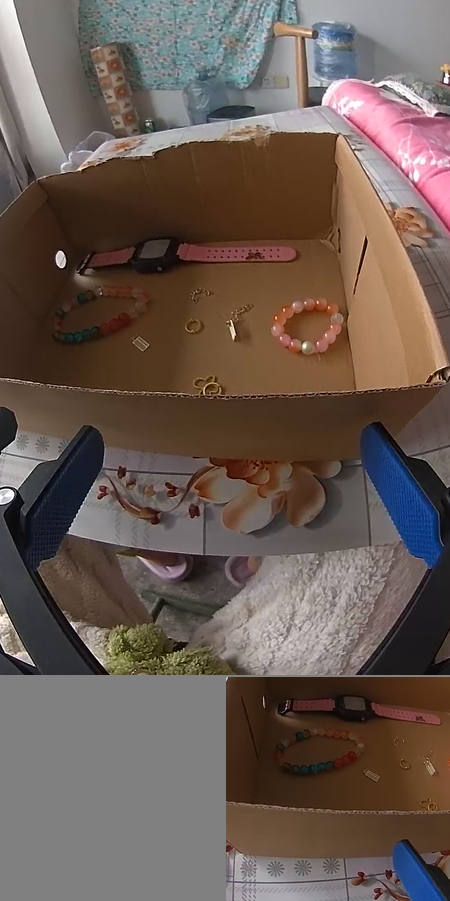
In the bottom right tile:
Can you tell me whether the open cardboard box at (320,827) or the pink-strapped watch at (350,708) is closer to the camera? The open cardboard box.
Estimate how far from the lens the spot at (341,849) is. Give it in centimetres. 15.9 centimetres.
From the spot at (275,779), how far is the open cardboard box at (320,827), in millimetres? 128 millimetres.
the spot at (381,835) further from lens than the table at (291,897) No.
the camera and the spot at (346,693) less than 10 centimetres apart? No.
